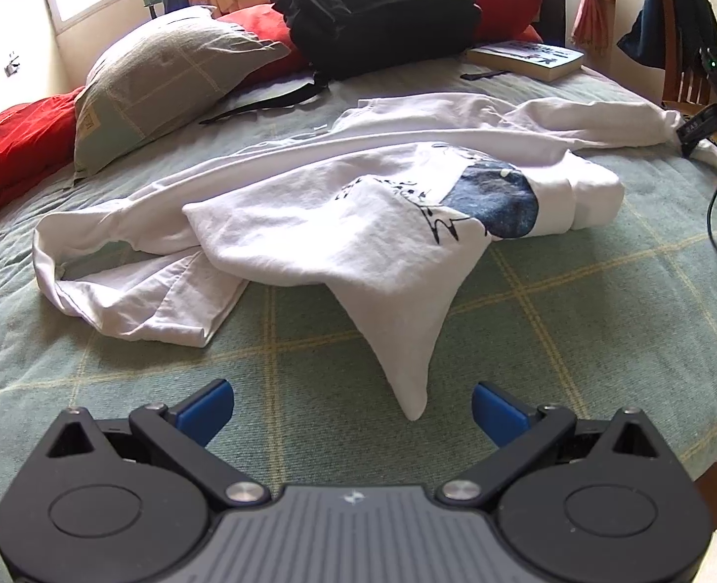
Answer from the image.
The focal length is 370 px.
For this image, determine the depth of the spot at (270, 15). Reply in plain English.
Somewhere near 74.0 centimetres.
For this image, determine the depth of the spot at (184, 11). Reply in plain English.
Somewhere near 70.8 centimetres.
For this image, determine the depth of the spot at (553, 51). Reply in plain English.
Somewhere near 61.6 centimetres.
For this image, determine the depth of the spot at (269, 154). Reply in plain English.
Somewhere near 30.2 centimetres.
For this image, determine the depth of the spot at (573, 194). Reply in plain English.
Somewhere near 20.0 centimetres.
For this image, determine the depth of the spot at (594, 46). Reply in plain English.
Somewhere near 136.9 centimetres.
